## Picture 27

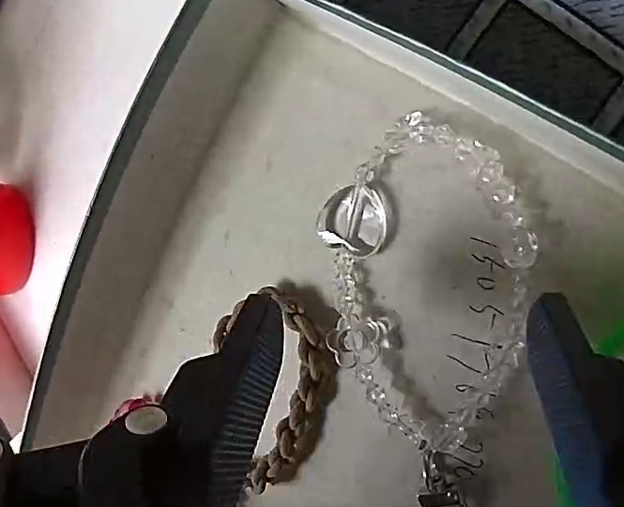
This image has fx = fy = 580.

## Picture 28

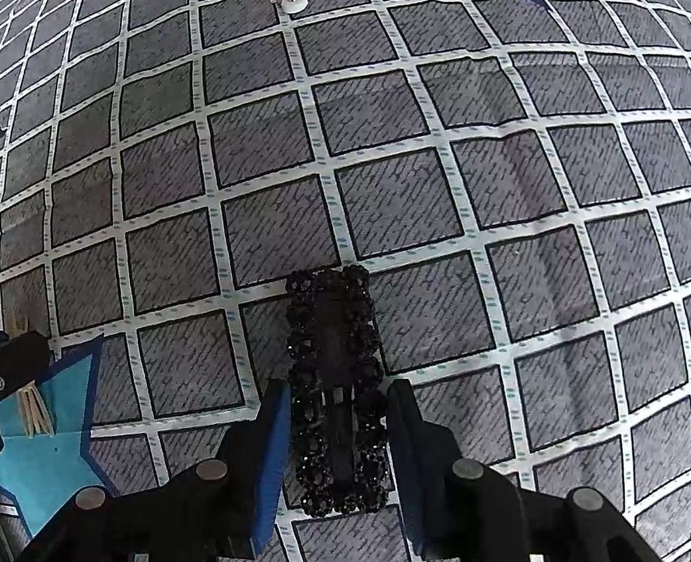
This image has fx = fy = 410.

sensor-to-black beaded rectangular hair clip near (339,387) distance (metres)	0.118
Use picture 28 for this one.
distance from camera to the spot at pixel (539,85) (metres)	0.142
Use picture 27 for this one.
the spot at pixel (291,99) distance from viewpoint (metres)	0.163
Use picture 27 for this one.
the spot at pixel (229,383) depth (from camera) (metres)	0.091
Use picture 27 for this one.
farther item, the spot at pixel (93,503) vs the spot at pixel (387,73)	spot at pixel (387,73)
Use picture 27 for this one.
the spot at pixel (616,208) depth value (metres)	0.117
